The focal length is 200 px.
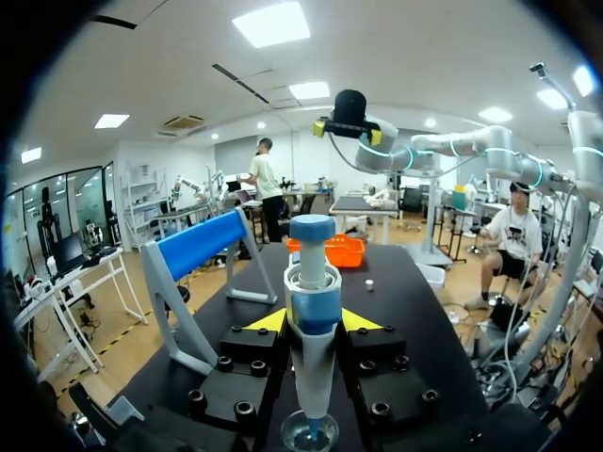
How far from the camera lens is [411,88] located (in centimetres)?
233.8

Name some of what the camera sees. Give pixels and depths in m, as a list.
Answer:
- pipette [313, 283]: 0.089 m

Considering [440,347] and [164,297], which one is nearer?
[164,297]

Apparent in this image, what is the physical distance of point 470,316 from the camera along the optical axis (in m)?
1.242

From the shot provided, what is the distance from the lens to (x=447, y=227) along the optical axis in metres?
3.937

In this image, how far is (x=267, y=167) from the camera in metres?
2.369

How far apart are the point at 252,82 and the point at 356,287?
10.054ft

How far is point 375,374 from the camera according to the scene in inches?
2.56

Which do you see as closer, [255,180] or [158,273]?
[158,273]

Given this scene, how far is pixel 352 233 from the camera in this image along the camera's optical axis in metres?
2.720

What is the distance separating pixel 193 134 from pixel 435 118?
18.471ft

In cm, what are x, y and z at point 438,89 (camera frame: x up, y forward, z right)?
(238.0, 210.3, 208.6)

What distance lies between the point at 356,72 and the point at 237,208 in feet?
9.431

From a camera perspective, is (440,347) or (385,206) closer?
(440,347)

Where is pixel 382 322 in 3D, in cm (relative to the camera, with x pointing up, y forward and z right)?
(-21.4, 43.7, 17.7)

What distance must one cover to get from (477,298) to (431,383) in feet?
6.025

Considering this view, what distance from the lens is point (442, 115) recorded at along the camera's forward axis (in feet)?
9.770

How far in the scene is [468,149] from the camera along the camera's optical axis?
1.680 ft
